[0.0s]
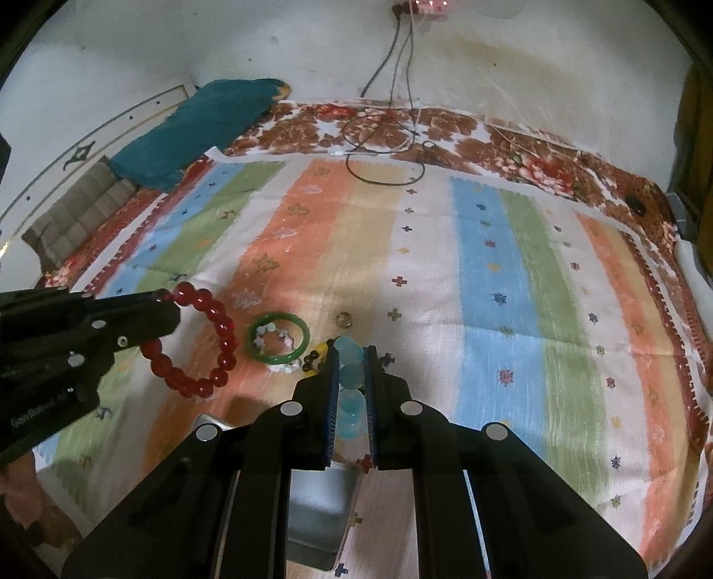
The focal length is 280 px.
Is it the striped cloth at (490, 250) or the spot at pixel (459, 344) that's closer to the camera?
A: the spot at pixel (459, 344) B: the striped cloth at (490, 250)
A
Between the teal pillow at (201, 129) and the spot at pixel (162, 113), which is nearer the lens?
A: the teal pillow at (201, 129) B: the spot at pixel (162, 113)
A
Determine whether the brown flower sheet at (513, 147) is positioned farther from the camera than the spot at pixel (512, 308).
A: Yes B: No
A
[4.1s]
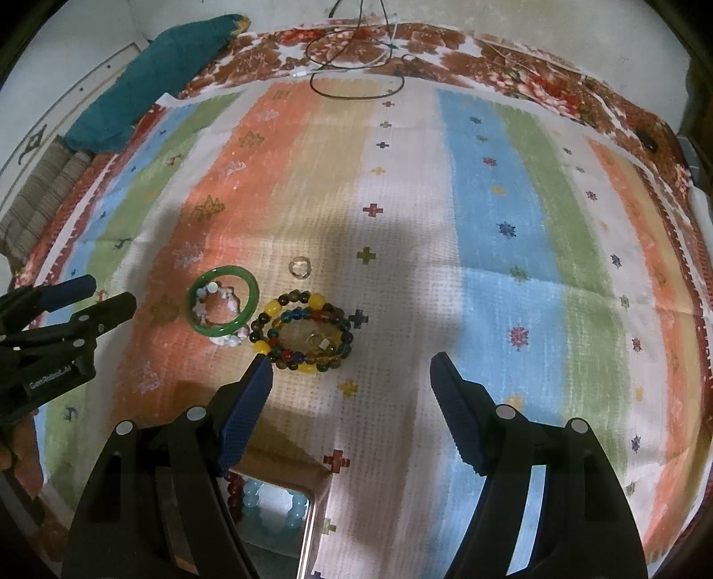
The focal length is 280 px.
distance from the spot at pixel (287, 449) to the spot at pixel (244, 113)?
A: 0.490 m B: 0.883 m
A
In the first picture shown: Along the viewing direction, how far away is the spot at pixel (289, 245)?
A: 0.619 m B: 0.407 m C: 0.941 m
B
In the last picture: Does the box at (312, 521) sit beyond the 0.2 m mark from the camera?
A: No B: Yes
A
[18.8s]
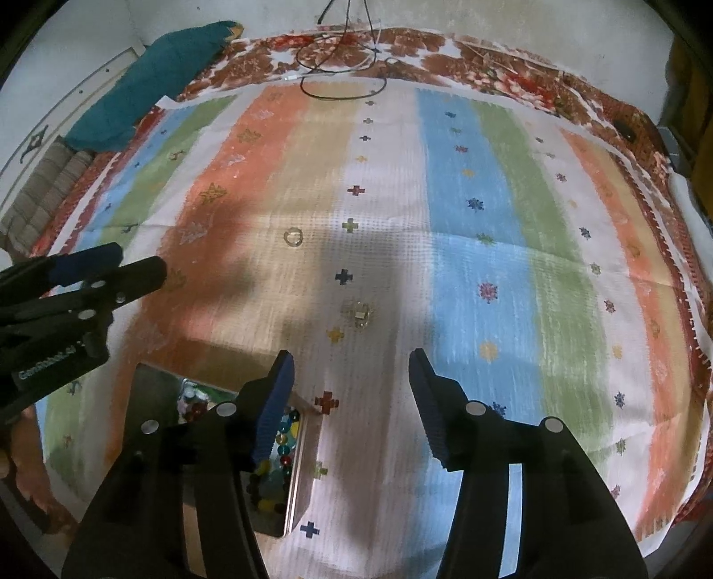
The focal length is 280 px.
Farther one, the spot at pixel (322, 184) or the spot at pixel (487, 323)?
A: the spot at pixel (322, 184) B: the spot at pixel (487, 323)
A
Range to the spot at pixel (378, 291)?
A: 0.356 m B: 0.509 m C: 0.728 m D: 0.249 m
D
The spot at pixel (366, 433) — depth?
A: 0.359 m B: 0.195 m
B
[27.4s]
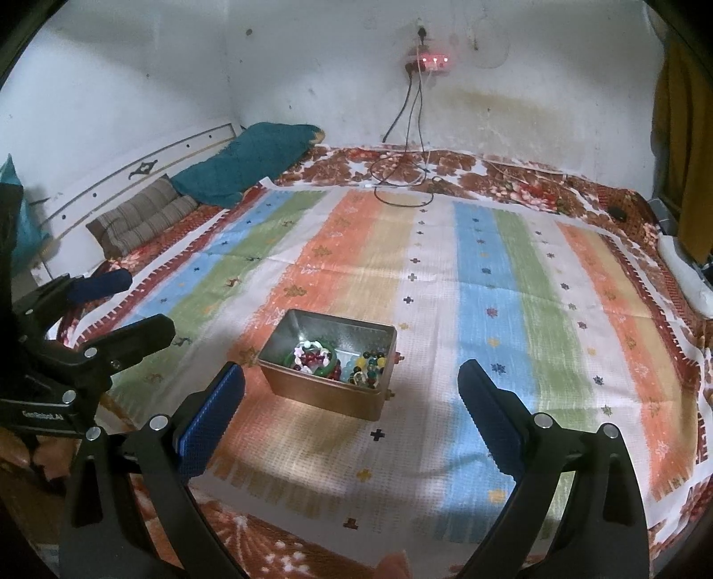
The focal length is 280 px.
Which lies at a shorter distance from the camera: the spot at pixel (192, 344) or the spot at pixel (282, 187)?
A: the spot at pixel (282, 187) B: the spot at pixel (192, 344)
B
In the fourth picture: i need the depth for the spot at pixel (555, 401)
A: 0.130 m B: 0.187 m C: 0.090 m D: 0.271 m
D
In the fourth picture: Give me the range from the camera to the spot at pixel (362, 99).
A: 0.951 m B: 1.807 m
A
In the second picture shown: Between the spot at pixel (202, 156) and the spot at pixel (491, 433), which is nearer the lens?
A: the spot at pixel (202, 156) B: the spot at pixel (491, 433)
B
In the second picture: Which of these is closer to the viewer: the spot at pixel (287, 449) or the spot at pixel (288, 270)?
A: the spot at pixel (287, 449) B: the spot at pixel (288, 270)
A
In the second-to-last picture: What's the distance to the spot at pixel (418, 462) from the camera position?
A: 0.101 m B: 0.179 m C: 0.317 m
B
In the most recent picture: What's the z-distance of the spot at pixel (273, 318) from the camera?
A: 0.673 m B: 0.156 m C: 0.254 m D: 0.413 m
D
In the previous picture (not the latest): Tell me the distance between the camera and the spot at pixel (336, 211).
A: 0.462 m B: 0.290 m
B
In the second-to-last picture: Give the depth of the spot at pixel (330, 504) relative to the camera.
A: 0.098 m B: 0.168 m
B
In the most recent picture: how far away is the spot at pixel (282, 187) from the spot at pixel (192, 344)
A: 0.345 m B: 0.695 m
B
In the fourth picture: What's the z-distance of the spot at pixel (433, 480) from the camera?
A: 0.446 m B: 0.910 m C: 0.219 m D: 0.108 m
C
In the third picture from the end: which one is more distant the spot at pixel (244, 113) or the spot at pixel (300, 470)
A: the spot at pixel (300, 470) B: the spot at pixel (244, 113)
B
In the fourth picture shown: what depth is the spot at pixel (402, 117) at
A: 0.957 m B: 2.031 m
A
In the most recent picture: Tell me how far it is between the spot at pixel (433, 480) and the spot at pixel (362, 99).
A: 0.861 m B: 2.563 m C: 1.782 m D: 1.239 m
D
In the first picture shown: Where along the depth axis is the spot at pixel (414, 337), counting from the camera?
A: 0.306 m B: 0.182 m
A
